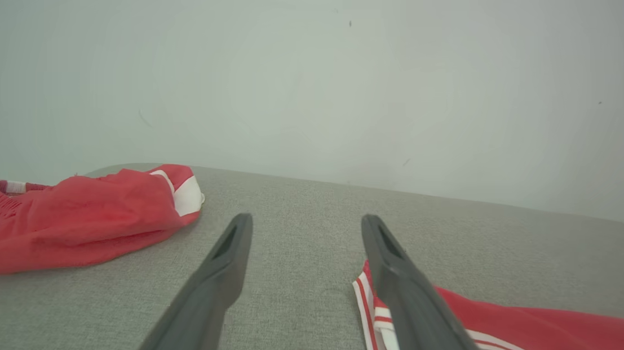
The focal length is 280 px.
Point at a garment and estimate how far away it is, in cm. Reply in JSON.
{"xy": [34, 227], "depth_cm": 22.0}
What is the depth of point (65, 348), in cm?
17.6
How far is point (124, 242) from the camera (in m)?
0.243
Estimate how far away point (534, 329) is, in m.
0.202
